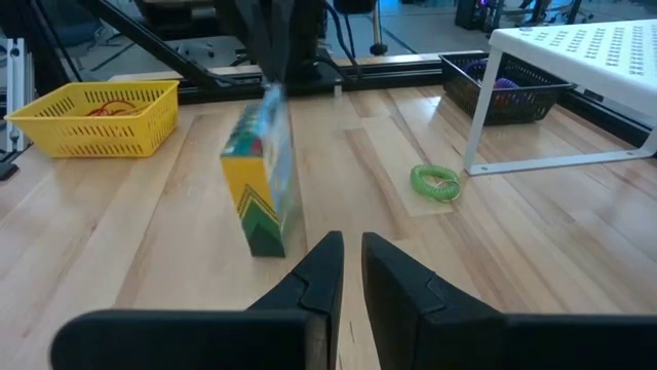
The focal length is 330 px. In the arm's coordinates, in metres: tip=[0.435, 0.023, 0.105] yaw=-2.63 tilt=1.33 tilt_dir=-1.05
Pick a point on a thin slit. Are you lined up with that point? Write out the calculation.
Thin slit: pixel (352, 247)
Going straight down, the gripper lands: below the picture
Error right in the picture ≈ 0.006 m
Error up in the picture ≈ 0.113 m
Picture right, in the arm's axes = (cos(yaw), sin(yaw)) = (cos(-2.63), sin(-2.63)) = (-0.872, -0.490)
Picture up, in the arm's axes = (-sin(yaw), cos(yaw)) = (0.490, -0.872)
Move = error right · picture right + error up · picture up = 0.006 · (-0.872, -0.490) + 0.113 · (0.490, -0.872) = (0.050, -0.101) m
Target = tip + move = (0.435, 0.023) + (0.050, -0.101) = (0.485, -0.078) m
Length of the move = √(0.050² + (-0.101)²) = 0.113 m
Lined up (within 0.02 m)? 0.113 ≥ 0.02, so no
